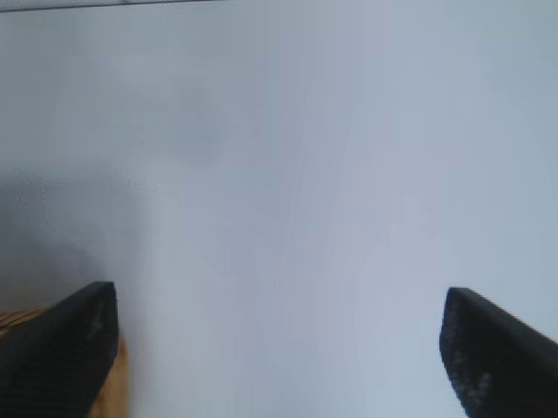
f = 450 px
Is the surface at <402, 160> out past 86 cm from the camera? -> no
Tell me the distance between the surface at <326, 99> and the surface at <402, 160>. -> 8.0 cm
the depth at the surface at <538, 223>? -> 36.5 cm
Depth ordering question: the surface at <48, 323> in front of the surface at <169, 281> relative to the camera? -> yes
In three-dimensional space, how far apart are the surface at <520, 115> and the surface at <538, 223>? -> 8.9 cm
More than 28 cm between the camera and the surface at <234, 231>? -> yes
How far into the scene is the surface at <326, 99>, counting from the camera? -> 37.0 cm
